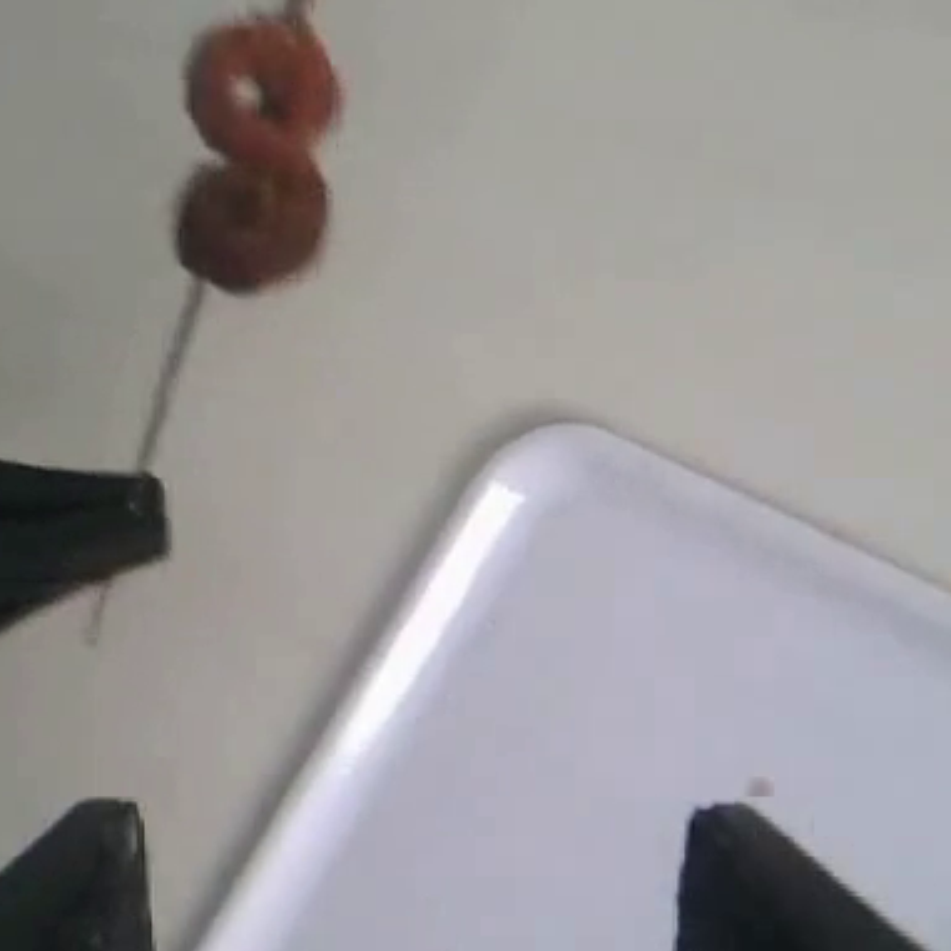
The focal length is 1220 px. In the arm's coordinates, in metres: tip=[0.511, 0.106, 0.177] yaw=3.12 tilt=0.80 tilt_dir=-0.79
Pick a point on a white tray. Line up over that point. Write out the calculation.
White tray: pixel (623, 648)
Spot straight below the gripper: (920, 817)
Error right in the picture: about -0.074 m
Error up in the picture: about 0.040 m
Picture right, in the arm's axes = (cos(yaw), sin(yaw)) = (cos(3.12), sin(3.12)) = (-1.000, 0.022)
Picture up, in the arm's axes = (-sin(yaw), cos(yaw)) = (-0.022, -1.000)
Move = error right * picture right + error up * picture up = -0.074 * (-1.000, 0.022) + 0.040 * (-0.022, -1.000) = (0.073, -0.042) m
Goal = tip + move = (0.511, 0.106) + (0.073, -0.042) = (0.584, 0.064) m
Distance to move = sqrt(0.073^2 + (-0.042)^2) = 0.084 m
Lined up before moving (within 0.02 m)? 0.084 >= 0.02, so no
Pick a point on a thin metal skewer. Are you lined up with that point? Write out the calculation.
Thin metal skewer: pixel (185, 324)
Spot straight below the gripper: (920, 817)
Error right in the picture: about -0.262 m
Error up in the picture: about 0.173 m
Picture right, in the arm's axes = (cos(yaw), sin(yaw)) = (cos(3.12), sin(3.12)) = (-1.000, 0.022)
Picture up, in the arm's axes = (-sin(yaw), cos(yaw)) = (-0.022, -1.000)
Move = error right * picture right + error up * picture up = -0.262 * (-1.000, 0.022) + 0.173 * (-0.022, -1.000) = (0.258, -0.179) m
Goal = tip + move = (0.511, 0.106) + (0.258, -0.179) = (0.769, -0.073) m
Distance to move = sqrt(0.258^2 + (-0.179)^2) = 0.314 m
Lined up (within 0.02 m)? 0.314 >= 0.02, so no
